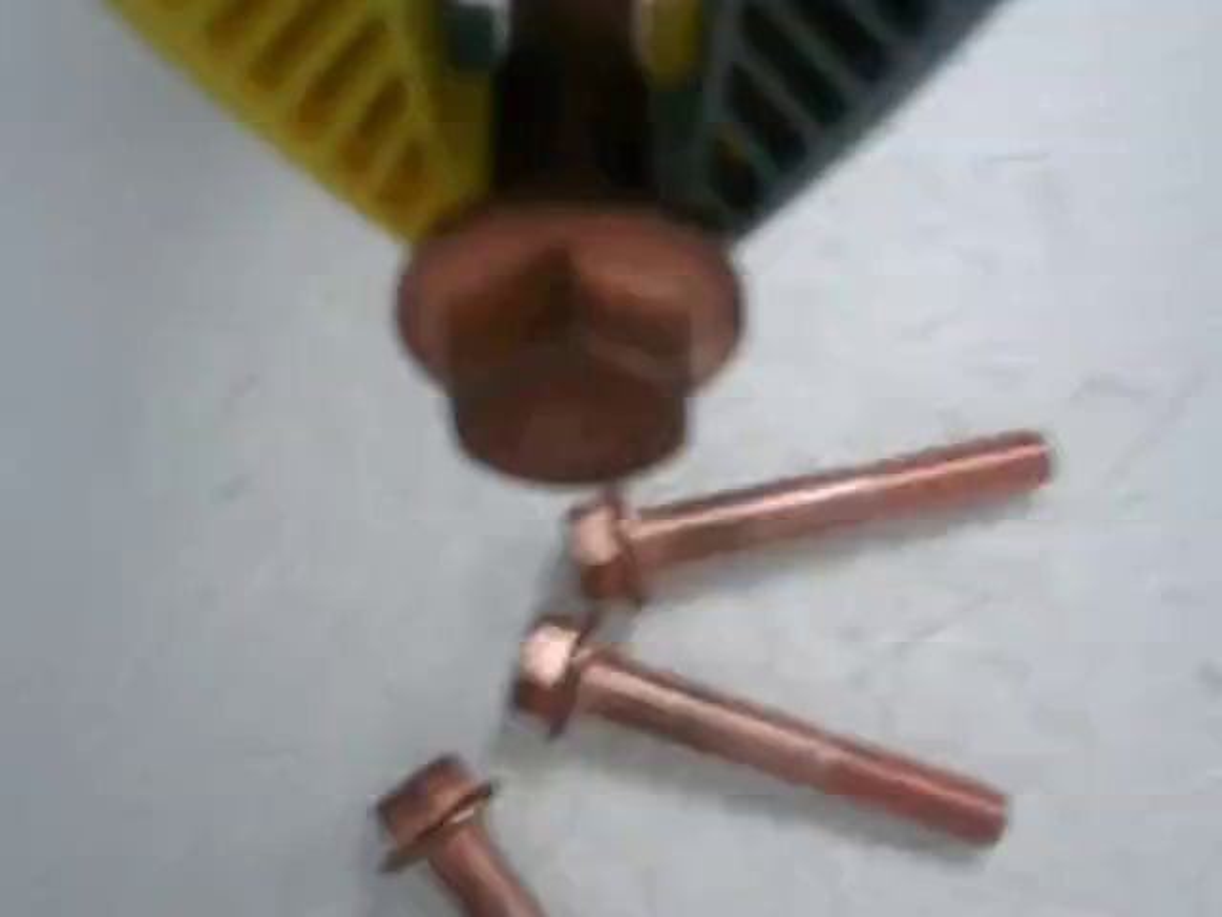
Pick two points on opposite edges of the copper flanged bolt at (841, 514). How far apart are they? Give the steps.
Real size ≈ 13.8 cm
Endpoints: (572, 555), (1042, 484)
Size in the image = sqrt((1042 - 572)^2 + (555 - 484)^2) = 475 px
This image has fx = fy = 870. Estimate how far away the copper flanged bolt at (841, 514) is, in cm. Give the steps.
Depth = focal length * real size / size in the image = 870 * 13.8 / 475 = 25.3 cm
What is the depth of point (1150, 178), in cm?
25.7
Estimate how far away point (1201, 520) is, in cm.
26.0
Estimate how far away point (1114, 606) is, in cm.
26.4
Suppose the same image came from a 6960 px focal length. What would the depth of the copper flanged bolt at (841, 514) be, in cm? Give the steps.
Depth = focal length * real size / size in the image = 6960 * 13.8 / 475 = 202.2 cm
